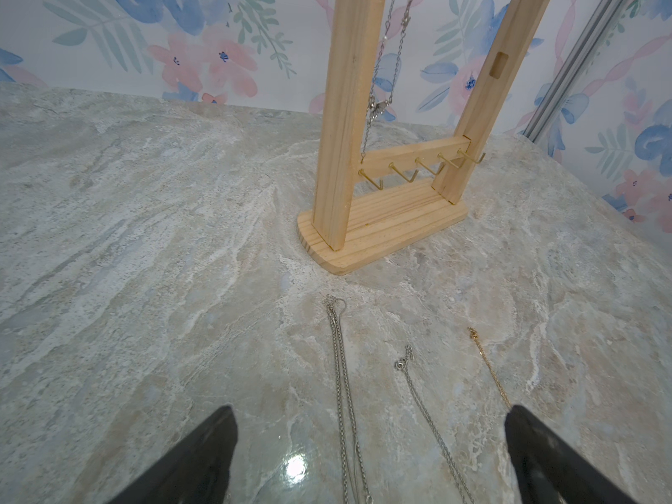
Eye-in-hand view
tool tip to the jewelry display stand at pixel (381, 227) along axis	25 cm.
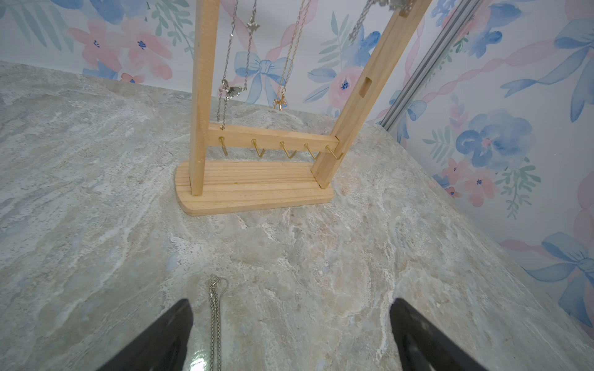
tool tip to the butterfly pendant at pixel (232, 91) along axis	17 cm.
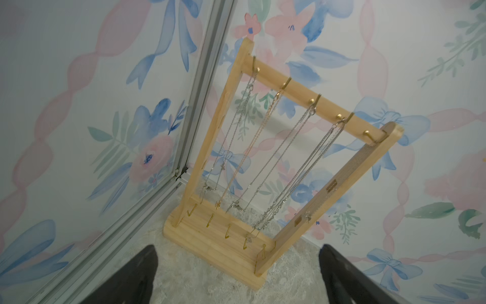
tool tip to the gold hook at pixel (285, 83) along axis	18 cm.
